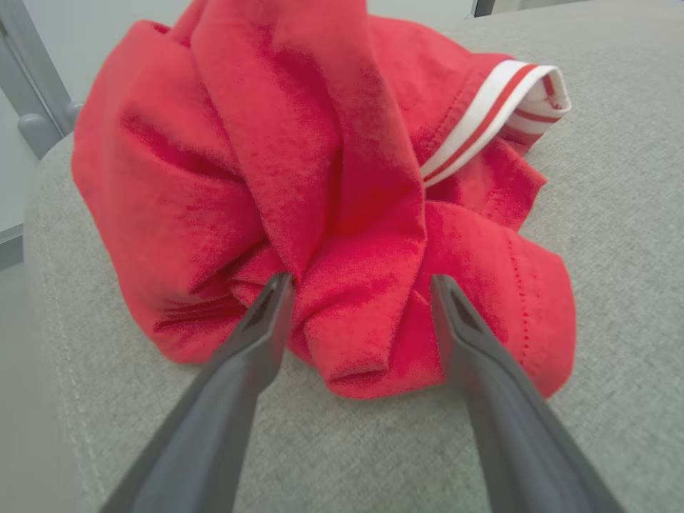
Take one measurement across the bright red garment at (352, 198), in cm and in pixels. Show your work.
Physical span ≈ 16.7 cm
Endpoints: (84, 198), (533, 198)
Apparent span = 533 - 84 = 449 px
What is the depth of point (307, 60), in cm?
8.4
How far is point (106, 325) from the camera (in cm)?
14.0
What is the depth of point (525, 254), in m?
0.10
